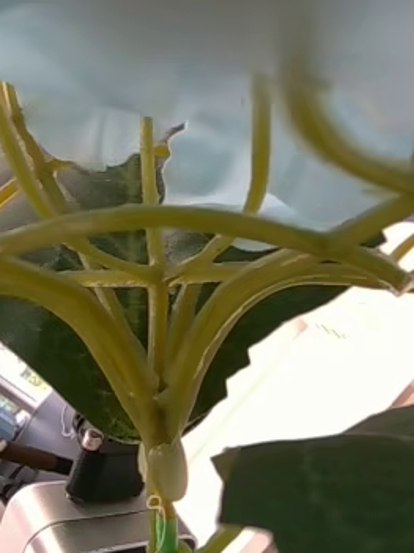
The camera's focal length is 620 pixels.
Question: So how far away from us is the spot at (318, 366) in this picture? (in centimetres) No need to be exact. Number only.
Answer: 74

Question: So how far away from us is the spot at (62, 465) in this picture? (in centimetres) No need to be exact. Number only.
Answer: 140

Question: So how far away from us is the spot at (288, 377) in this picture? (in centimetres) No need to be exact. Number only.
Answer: 77

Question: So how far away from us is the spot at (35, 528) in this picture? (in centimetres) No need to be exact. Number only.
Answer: 12

